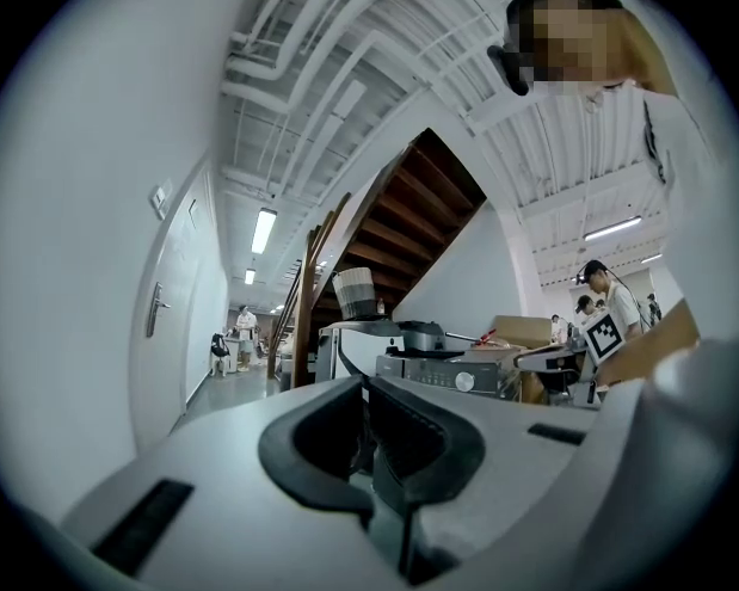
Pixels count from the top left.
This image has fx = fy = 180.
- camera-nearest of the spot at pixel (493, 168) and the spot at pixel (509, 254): The spot at pixel (493, 168).
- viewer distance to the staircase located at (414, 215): 6 feet.
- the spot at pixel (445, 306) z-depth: 7 feet.
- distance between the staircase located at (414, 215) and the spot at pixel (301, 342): 6 feet.
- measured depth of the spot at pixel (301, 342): 6 feet.
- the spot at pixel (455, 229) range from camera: 7 feet.
